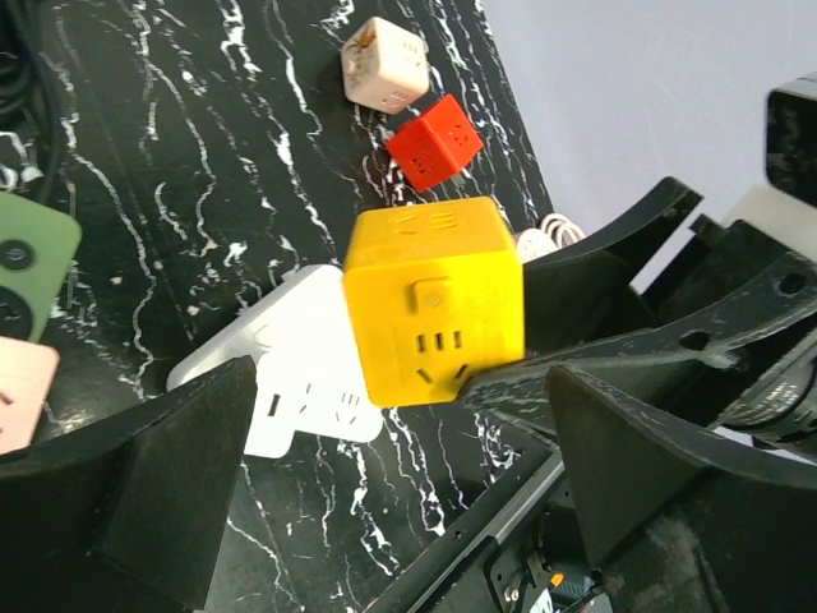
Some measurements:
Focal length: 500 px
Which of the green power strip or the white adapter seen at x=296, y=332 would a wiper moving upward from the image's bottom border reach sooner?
the white adapter
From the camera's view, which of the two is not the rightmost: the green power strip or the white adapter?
the green power strip
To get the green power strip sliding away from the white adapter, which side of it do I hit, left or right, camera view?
right
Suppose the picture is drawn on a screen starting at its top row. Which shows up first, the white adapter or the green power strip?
the green power strip
